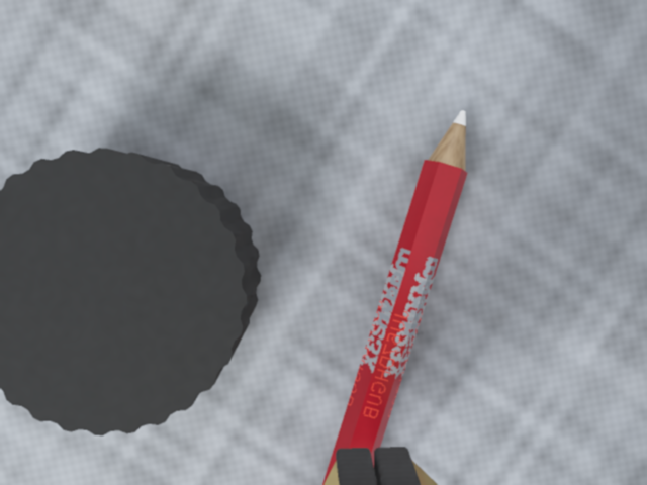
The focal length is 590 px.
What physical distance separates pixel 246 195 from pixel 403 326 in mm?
47

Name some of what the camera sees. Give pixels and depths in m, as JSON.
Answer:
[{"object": "cap", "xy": [118, 289], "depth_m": 0.107}, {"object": "pencil", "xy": [404, 293], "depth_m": 0.129}]

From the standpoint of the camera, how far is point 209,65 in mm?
134

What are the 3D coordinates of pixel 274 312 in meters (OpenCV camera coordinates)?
(-0.012, 0.017, 0.138)

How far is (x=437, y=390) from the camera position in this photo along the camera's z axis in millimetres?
141

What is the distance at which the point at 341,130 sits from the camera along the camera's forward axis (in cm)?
13.6

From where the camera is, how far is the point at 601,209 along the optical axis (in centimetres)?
13.8

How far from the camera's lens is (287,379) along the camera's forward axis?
0.458 ft

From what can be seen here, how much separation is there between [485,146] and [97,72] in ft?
0.30

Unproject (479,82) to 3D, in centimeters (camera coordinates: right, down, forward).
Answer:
(3.6, -3.7, 13.5)

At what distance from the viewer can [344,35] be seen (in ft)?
0.44

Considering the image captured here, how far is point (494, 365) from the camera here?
0.460 ft

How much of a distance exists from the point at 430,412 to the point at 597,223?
6.0 centimetres

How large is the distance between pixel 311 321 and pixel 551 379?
0.06 m

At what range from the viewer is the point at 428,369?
0.14m
